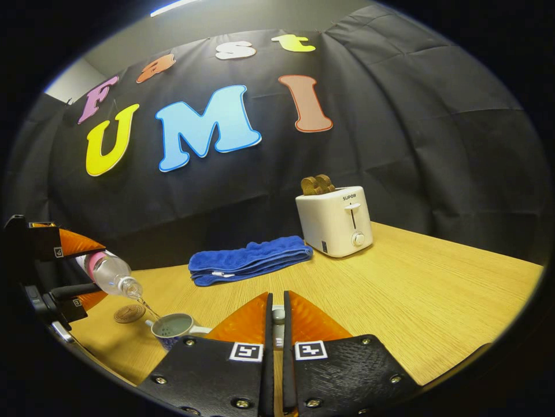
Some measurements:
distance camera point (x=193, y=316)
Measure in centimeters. 24.9 cm
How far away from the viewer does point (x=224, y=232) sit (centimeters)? 60.6 cm
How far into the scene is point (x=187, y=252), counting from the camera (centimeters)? 59.2 cm
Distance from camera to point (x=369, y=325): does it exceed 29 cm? no
